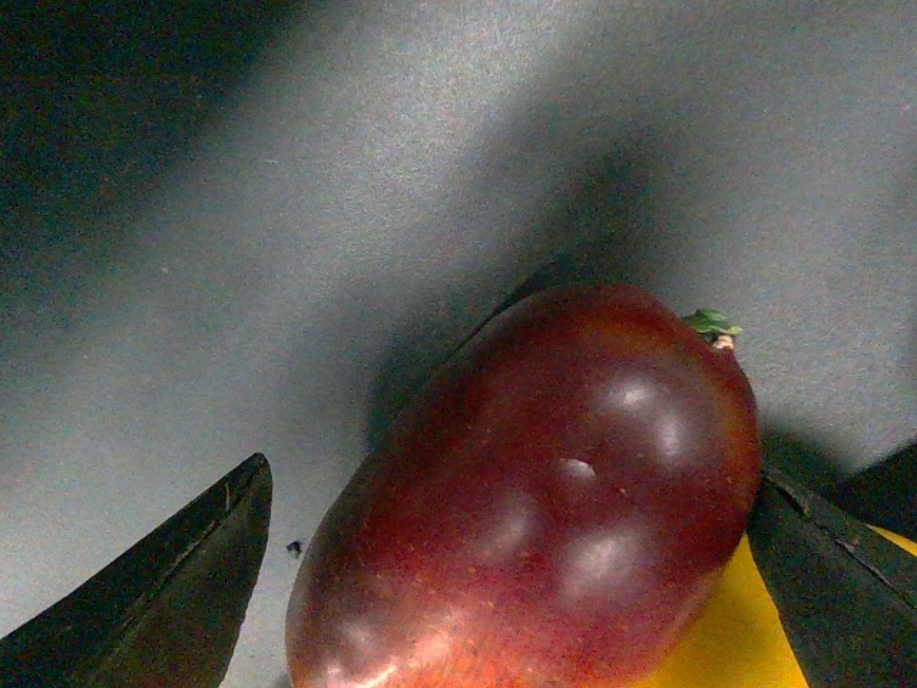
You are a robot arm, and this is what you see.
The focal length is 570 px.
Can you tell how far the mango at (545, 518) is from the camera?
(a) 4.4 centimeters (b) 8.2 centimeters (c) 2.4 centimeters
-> b
